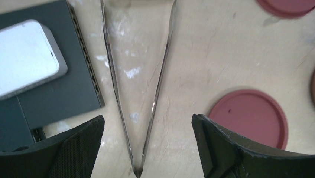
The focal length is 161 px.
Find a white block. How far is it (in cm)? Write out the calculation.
Pixel: (25, 55)
Opposite edges: (10, 26), (35, 87)
Apparent span = sqrt((35 - 10)**2 + (87 - 26)**2) = 66 px
Actual span ~ 7.6 cm
Depth = focal length * actual span / apparent span = 161 * 7.6 / 66 = 18.5 cm
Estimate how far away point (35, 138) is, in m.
0.22
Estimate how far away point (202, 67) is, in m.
0.26
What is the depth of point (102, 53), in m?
0.25
